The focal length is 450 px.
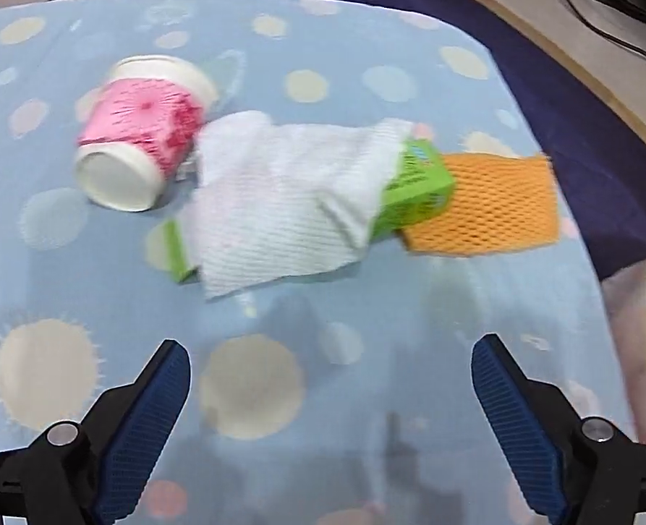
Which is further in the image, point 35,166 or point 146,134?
point 35,166

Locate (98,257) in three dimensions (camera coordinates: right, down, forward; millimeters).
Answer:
(-127, 0, 229)

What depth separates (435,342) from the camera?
0.242 m

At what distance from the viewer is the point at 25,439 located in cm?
17.3

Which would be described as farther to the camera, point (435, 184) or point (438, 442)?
point (435, 184)

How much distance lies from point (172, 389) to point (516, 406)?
3.12 inches

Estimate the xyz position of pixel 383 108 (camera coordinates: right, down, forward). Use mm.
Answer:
(46, -118, 324)

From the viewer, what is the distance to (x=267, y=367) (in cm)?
21.8

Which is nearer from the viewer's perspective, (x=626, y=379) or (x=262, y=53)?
(x=626, y=379)

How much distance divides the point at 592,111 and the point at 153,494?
592mm

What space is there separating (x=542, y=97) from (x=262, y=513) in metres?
0.582

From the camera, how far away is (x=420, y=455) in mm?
208

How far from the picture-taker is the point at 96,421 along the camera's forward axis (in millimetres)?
77

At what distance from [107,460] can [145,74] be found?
23.4 cm

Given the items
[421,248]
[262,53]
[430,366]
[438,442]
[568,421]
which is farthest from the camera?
[262,53]

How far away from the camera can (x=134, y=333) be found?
0.213 m

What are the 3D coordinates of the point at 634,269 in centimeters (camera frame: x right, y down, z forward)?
(26.5, 1.2, 31.4)

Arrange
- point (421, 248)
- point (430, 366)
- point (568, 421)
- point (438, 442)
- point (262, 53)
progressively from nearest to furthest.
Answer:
point (568, 421) → point (438, 442) → point (430, 366) → point (421, 248) → point (262, 53)

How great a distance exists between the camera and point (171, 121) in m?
0.231

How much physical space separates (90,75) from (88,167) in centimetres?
14.2

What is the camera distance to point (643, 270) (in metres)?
0.285

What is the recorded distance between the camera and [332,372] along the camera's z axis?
22.3cm

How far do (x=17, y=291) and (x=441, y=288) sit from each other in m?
0.248
